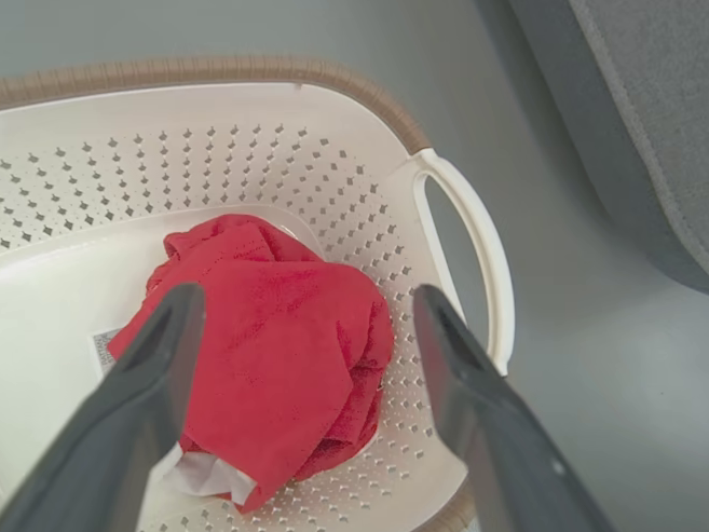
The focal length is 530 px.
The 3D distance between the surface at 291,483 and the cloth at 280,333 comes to nine centimetres.
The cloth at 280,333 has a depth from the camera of twenty-eight centimetres.
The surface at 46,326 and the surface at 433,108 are thirty-six centimetres apart.
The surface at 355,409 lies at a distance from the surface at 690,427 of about thirty-three centimetres.
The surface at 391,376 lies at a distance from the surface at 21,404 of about twenty-four centimetres.
